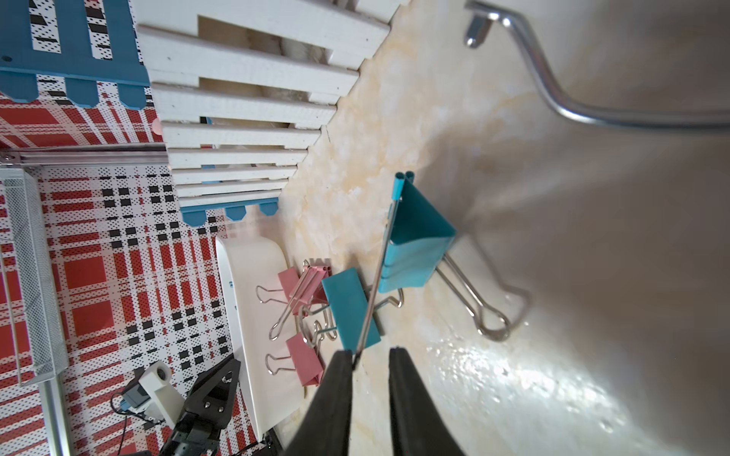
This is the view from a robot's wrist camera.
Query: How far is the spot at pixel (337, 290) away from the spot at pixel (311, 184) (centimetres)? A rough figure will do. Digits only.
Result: 10
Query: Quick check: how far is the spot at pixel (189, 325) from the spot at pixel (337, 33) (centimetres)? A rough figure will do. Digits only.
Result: 96
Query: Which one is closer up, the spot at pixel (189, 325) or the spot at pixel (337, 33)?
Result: spot at pixel (337, 33)
